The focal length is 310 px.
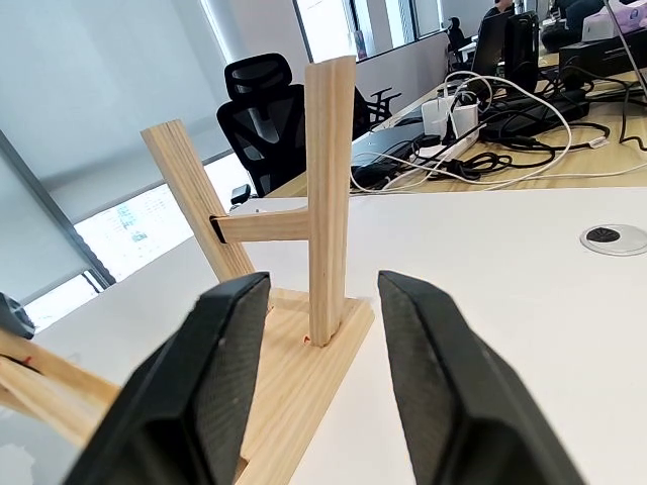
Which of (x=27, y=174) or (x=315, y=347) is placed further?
(x=27, y=174)

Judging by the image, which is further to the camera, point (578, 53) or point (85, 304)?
point (578, 53)

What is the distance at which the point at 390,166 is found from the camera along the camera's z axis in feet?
2.14

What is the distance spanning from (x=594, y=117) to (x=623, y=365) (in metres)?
0.64

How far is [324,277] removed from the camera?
0.722 ft

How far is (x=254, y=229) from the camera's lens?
0.24 m

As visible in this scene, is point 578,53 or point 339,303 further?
point 578,53

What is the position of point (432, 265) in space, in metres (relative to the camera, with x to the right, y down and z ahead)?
(0.130, 0.006, 0.365)

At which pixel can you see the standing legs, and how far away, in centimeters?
(329, 203), 19.5 centimeters

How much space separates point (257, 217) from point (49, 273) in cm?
152.8

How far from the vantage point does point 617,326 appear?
233 mm

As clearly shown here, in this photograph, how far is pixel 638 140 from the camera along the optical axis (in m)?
0.48

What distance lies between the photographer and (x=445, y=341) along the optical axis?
6.3 cm

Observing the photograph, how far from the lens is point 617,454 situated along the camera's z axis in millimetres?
170

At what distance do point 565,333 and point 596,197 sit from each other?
239mm

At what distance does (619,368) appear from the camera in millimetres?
209

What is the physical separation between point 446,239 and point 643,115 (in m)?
0.52

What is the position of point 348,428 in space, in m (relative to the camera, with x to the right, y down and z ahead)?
(0.019, 0.126, 0.230)
